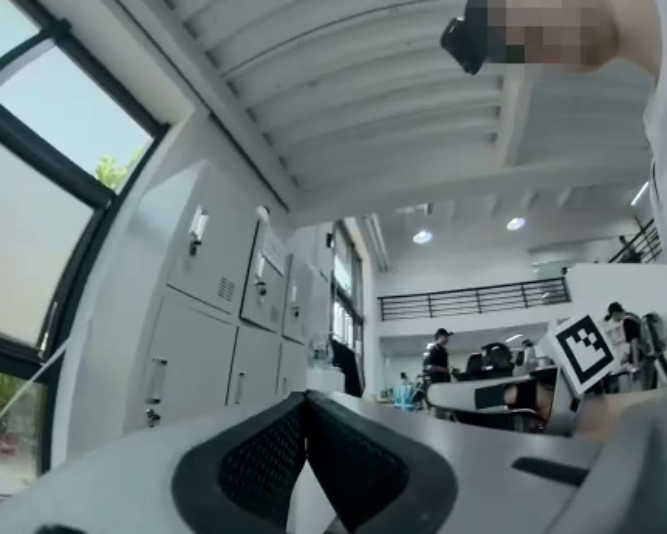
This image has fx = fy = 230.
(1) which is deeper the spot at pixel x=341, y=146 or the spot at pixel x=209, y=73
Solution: The spot at pixel x=341, y=146.
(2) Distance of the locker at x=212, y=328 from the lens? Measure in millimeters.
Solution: Approximately 615 millimetres.
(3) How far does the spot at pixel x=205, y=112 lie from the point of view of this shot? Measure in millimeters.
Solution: Approximately 1207 millimetres.
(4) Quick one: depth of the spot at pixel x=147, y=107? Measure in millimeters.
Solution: Approximately 1040 millimetres.
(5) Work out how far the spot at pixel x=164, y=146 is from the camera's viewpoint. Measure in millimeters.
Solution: Approximately 1018 millimetres.
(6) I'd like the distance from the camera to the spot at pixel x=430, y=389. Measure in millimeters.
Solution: Approximately 221 millimetres.
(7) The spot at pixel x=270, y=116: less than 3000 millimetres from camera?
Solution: Yes.
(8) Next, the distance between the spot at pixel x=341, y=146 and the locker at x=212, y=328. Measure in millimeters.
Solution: Approximately 1738 millimetres.
